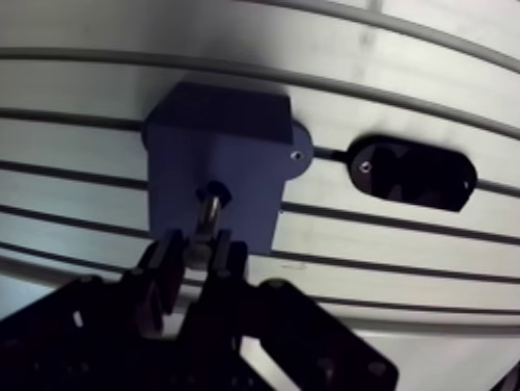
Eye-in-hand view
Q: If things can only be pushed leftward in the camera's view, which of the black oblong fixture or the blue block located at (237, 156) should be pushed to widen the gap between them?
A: the blue block
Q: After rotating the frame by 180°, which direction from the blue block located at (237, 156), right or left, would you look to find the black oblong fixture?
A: left
